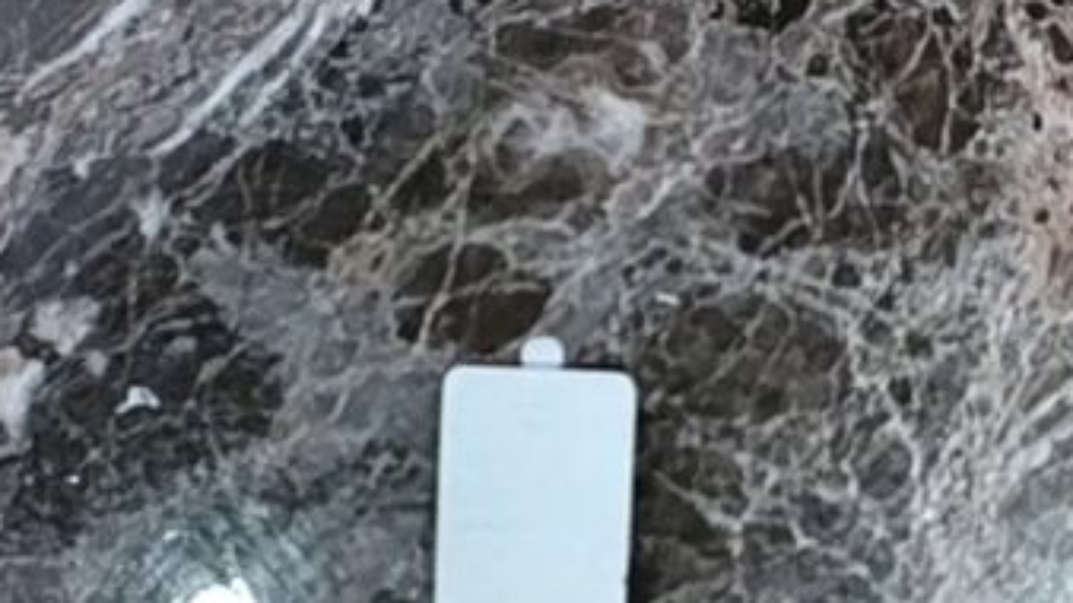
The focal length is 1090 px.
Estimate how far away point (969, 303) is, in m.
0.132
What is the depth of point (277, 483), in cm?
14.2
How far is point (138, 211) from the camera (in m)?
0.144
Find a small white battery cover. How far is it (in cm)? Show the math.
Pixel: (531, 436)
Edges: (435, 583), (622, 593)
Apparent span = √((622 - 435)² + (593 - 583)²) = 187 px
Real span ≈ 2.4 cm
Depth = focal length × real span / apparent span = 1090 × 2.4 / 187 = 14.0 cm
